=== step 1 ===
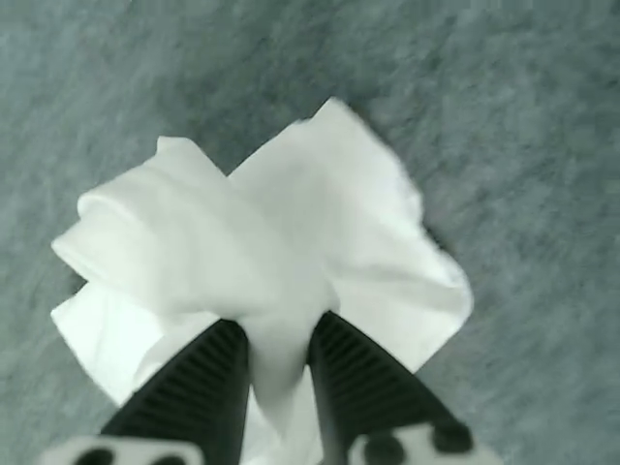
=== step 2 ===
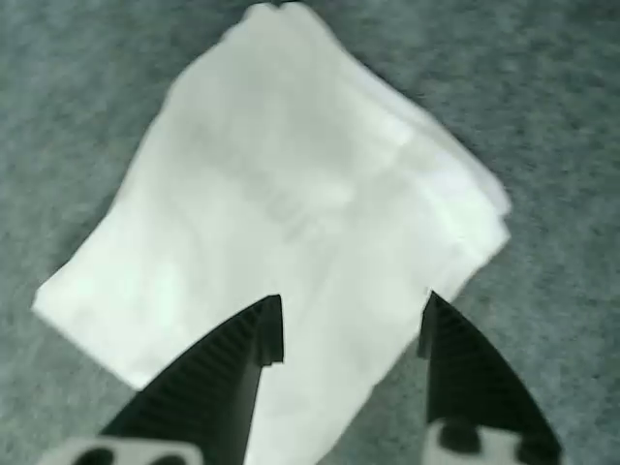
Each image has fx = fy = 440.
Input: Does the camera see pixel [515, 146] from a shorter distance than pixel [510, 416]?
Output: No
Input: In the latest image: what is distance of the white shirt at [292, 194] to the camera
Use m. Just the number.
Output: 0.204
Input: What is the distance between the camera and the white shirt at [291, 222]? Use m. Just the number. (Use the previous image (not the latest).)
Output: 0.178
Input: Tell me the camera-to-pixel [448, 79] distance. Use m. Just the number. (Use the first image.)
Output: 0.197
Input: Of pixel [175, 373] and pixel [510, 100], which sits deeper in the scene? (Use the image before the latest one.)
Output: pixel [510, 100]
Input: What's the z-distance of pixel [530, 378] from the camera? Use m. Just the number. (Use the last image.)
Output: 0.215
